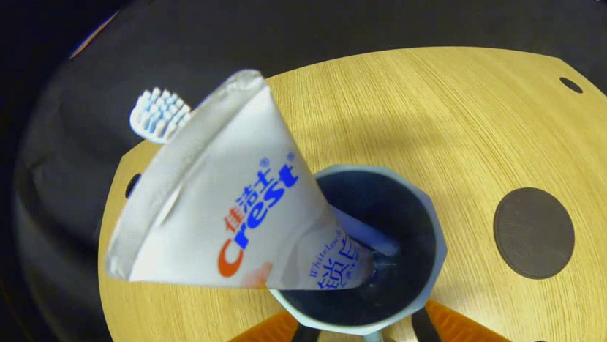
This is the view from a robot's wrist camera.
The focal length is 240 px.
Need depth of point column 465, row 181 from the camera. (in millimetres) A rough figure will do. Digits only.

213

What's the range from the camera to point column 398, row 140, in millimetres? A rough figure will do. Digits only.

270

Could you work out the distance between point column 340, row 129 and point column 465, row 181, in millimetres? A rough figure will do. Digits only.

176

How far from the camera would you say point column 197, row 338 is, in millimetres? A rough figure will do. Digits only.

222

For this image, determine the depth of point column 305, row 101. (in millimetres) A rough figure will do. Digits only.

360

